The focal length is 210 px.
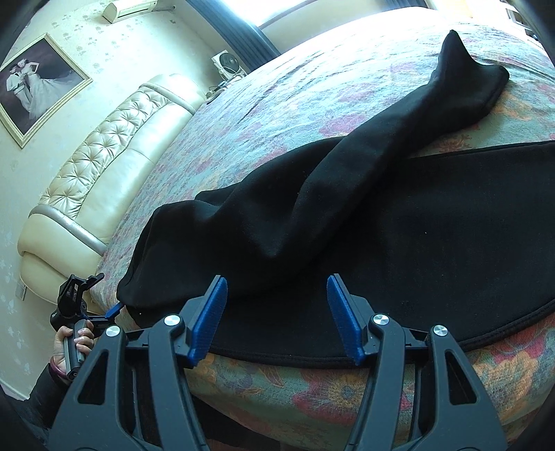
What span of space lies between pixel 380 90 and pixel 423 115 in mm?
161

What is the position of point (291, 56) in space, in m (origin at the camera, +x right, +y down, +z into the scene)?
(0.076, -0.919, 0.896)

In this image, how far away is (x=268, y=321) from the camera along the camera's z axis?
0.17 metres

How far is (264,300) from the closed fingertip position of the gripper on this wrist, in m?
0.07

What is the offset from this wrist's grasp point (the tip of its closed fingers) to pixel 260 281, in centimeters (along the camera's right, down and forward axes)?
(-1.7, 1.4, 5.8)

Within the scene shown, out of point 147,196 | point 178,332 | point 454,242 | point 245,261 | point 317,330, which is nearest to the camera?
point 178,332

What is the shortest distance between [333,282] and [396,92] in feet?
0.97

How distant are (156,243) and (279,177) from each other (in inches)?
10.23

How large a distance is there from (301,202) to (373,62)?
42.2cm

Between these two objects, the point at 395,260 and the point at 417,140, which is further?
the point at 417,140

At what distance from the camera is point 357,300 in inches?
3.56

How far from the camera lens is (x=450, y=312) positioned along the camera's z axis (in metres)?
0.09

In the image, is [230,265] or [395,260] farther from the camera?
[230,265]

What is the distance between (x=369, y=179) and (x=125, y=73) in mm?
2410

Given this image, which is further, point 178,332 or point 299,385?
point 299,385

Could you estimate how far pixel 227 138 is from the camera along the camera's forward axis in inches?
21.24

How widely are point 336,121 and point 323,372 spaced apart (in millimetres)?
304

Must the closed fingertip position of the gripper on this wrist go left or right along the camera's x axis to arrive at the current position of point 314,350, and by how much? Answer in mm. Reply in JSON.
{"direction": "right", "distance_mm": 25}

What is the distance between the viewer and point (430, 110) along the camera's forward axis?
0.14 meters

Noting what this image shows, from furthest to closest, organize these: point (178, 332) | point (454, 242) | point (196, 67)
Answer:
1. point (196, 67)
2. point (454, 242)
3. point (178, 332)

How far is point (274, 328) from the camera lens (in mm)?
163

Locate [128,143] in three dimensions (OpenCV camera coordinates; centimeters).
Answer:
(-102.5, -55.5, 112.7)

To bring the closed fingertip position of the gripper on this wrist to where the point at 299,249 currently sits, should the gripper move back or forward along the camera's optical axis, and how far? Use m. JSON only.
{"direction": "forward", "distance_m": 0.040}

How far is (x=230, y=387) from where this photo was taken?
155 mm

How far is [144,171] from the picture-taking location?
3.781 feet

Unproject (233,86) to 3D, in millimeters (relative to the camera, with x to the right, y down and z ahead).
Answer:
(-343, -1078, 1388)

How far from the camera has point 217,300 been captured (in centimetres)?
10.1
